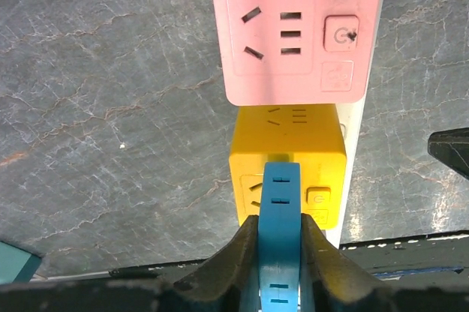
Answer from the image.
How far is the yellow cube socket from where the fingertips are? Something like 4.8 centimeters.
